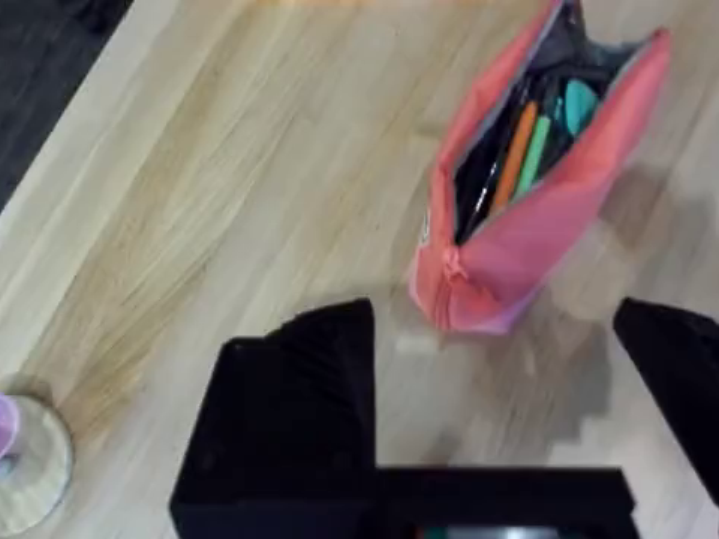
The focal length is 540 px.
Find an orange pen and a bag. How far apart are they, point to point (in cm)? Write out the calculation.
Orange pen: pixel (528, 120), depth ≈ 36.0 cm
Bag: pixel (477, 276), depth ≈ 31.5 cm
Gap in the image plane ≈ 11.1 cm
Depth gap = 36.0 − 31.5 = 4.5 cm
Straight-line distance = √(gap in the image plane² + depth gap²) = √(11.1² + 4.5²) = 12.0 cm
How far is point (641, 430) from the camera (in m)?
0.369
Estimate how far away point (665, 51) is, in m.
0.323
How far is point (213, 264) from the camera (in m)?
0.420
